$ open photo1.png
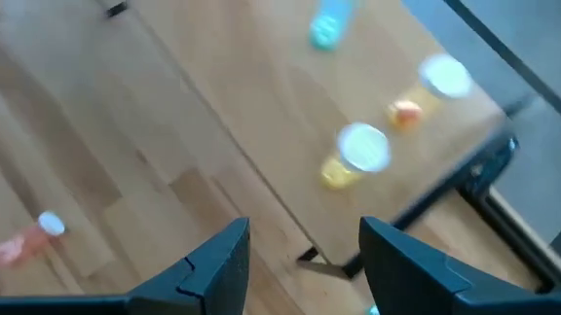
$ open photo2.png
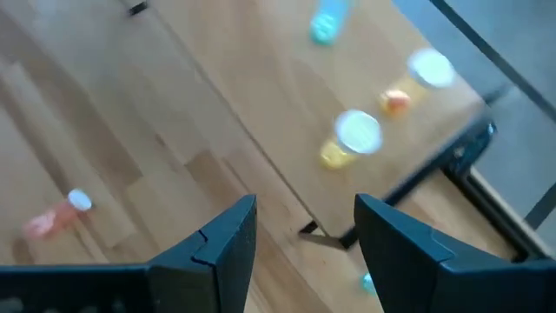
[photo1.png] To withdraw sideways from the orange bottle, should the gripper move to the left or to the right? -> Right
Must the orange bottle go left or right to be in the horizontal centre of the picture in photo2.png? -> Right
